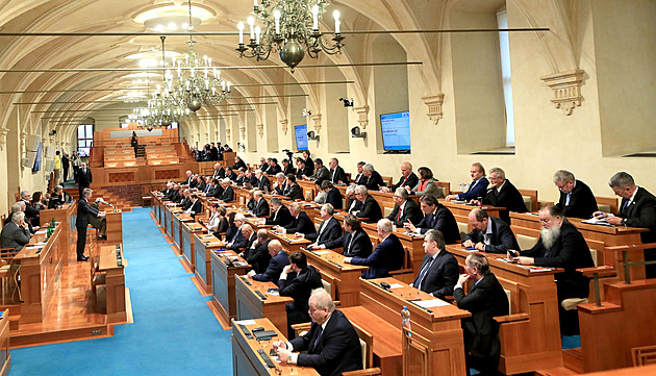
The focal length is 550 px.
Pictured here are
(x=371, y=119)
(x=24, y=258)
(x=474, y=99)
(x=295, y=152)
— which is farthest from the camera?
(x=295, y=152)

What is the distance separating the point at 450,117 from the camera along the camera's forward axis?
36.7ft

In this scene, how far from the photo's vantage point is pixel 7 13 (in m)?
8.18

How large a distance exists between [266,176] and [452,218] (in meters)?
9.58

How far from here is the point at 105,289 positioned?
304 inches

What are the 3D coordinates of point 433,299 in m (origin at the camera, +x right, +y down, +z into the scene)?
(0.87, 0.91, 4.48)

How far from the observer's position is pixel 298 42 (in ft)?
19.2

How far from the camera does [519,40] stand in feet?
30.0

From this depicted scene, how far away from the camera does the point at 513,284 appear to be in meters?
4.76

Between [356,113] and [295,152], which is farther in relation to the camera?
[295,152]

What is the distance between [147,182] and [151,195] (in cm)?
104

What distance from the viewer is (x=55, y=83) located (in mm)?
17531

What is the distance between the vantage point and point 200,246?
9.29 m

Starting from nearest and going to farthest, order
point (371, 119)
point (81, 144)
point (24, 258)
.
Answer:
1. point (24, 258)
2. point (371, 119)
3. point (81, 144)

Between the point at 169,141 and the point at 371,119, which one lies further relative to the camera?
the point at 169,141

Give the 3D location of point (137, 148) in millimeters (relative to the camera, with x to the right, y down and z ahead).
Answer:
(-9487, -1975, 27266)

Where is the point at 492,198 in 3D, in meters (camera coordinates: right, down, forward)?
(2.23, 0.14, 7.41)

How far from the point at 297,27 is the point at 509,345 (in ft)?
12.0

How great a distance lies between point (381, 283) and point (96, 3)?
9.45m

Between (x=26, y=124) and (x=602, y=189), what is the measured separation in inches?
687

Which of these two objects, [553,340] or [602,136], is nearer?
[553,340]

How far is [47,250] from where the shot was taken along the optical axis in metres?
8.54

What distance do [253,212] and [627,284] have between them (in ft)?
28.7
